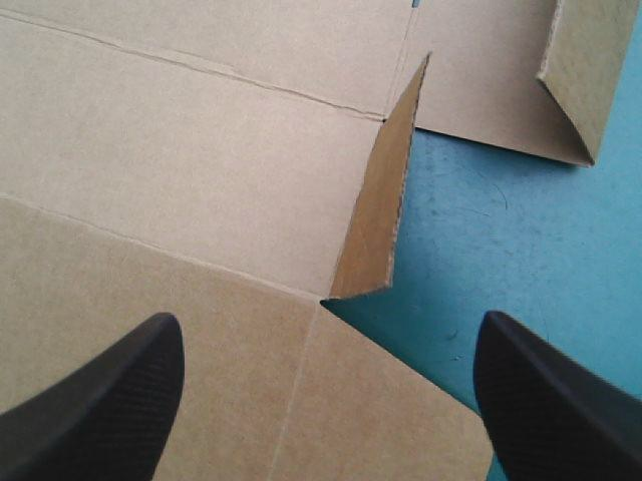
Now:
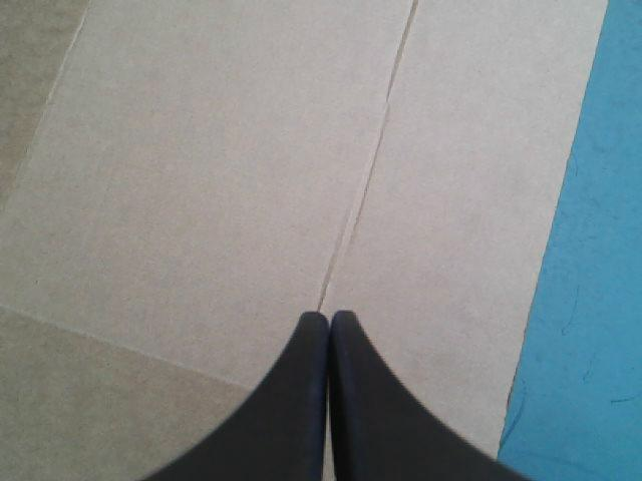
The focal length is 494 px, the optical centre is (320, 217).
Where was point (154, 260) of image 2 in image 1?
hidden
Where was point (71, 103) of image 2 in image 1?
out of view
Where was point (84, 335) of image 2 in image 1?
out of view
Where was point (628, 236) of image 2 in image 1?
[580, 251]
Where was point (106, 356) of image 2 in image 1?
out of view
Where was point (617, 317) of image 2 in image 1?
[594, 336]
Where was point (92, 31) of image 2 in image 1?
out of view
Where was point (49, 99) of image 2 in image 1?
out of view
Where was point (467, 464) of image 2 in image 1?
on the gripper
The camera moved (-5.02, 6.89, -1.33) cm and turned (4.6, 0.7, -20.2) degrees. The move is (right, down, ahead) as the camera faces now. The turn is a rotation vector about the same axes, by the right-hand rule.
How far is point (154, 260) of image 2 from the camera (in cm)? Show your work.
Same point in image 1: hidden, so can't triangulate
Estimated depth ≈ 27.0 cm
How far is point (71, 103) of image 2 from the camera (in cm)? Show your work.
Same point in image 1: out of view, so can't triangulate
Estimated depth ≈ 29.0 cm
